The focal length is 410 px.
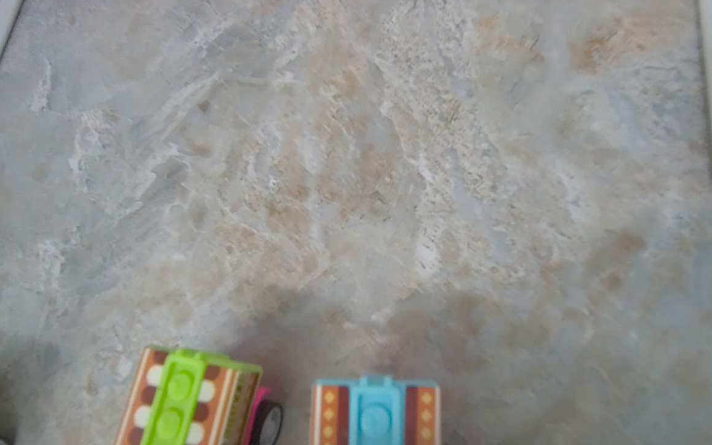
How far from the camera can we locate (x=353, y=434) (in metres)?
0.074

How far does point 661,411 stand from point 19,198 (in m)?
0.224

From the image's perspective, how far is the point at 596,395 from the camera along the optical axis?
9.9 centimetres

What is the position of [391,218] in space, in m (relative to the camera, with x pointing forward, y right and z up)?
(0.127, 0.011, 0.001)

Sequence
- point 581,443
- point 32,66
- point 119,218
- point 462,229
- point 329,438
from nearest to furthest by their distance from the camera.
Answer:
1. point 329,438
2. point 581,443
3. point 462,229
4. point 119,218
5. point 32,66

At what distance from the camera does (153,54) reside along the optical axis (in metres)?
0.175

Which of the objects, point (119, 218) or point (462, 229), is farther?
point (119, 218)

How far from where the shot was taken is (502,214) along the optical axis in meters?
0.119

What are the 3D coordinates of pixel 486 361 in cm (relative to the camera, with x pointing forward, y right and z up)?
(10.8, 3.5, -3.5)

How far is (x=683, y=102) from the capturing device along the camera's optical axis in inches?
4.58

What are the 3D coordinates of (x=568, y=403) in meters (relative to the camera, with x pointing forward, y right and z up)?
(0.100, 0.054, -0.043)

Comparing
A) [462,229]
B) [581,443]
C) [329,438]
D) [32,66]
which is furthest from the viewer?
[32,66]

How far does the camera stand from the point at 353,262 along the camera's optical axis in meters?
0.126

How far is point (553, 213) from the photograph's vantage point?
11.6cm

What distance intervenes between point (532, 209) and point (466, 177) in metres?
0.022

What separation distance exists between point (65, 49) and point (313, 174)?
0.134 m

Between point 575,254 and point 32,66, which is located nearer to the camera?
point 575,254

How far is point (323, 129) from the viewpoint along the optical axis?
0.144 meters

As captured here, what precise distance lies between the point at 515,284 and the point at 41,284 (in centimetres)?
16.2

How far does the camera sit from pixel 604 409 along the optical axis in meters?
0.098

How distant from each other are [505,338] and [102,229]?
0.466 ft

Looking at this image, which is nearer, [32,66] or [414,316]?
[414,316]

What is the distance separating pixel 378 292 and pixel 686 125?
0.325 ft
